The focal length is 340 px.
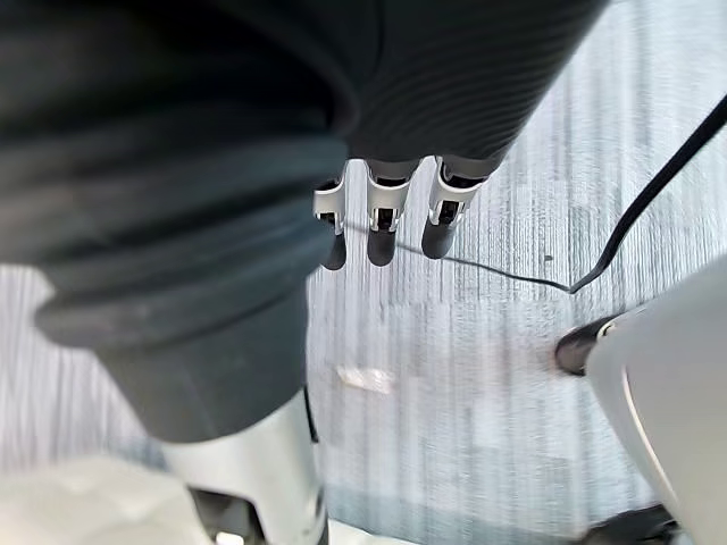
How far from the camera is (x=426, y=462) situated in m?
0.592

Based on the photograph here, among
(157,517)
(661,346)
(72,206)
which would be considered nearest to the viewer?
(72,206)

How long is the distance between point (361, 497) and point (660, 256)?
618 millimetres

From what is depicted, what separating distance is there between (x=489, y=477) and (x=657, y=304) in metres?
0.462

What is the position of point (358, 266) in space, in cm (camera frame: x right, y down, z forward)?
(0.6, -4.1, 66.6)

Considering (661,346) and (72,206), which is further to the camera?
(661,346)

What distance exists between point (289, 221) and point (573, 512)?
651 millimetres

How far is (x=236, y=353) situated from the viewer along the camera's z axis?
5.8 centimetres

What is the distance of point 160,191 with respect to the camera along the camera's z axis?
0.147 ft

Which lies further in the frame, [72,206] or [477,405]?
[477,405]

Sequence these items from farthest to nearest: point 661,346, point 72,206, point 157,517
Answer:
point 157,517 → point 661,346 → point 72,206

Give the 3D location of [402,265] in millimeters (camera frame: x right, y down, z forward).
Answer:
(87, -41, 628)

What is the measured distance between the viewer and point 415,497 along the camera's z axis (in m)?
0.597

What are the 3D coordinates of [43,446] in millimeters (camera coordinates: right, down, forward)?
(-771, 394, 839)

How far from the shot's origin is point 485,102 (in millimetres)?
70

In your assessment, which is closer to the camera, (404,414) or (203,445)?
(203,445)

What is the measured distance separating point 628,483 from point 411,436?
0.310 metres

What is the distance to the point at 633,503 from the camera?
472 millimetres

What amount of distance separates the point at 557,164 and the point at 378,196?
0.506 meters

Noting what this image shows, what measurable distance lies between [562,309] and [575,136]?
0.261m

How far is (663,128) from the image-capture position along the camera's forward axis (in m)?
0.468

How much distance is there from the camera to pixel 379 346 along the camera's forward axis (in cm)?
63.8

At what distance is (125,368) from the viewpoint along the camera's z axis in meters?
0.054
